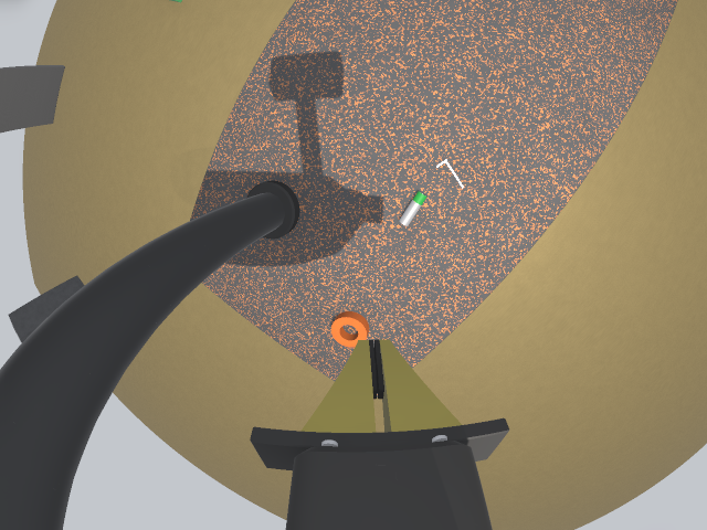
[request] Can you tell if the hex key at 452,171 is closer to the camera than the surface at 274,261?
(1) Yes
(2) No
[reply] 1
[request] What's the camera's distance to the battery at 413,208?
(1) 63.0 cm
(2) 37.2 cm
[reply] 2
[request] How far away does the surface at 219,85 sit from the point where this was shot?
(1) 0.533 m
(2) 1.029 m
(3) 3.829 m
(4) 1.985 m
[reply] 2
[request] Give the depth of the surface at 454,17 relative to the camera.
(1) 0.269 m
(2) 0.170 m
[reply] 1
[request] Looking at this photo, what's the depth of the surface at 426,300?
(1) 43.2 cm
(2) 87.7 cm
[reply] 1
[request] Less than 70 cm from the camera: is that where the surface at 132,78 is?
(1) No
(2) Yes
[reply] 1
